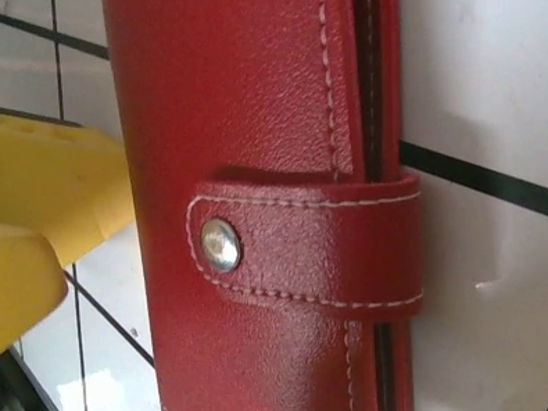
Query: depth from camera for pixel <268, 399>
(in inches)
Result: Depth: 4.1 in.
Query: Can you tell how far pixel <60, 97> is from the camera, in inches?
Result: That's 8.5 in.
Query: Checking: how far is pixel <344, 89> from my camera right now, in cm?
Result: Its depth is about 7.9 cm.
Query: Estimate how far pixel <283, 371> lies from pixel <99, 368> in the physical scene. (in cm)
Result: About 16.8 cm.
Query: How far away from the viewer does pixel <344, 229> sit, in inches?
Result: 3.1 in, roughly.
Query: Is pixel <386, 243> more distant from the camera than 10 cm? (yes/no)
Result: no
